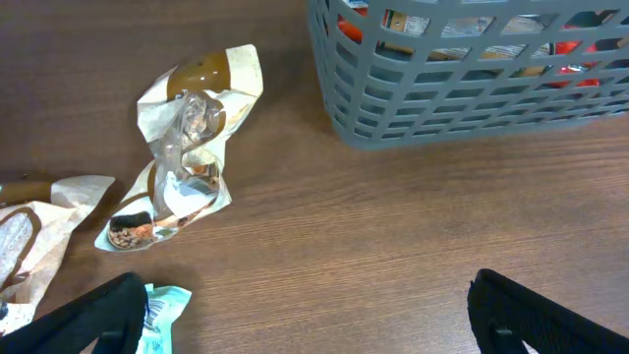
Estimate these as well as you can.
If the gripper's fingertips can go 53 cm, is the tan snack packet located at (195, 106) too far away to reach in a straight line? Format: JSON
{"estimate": false}
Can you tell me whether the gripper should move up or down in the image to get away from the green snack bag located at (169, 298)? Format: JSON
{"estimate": "up"}
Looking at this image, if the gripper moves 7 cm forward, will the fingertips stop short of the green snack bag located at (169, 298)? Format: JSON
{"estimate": true}
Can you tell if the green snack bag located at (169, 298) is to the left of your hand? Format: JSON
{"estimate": true}
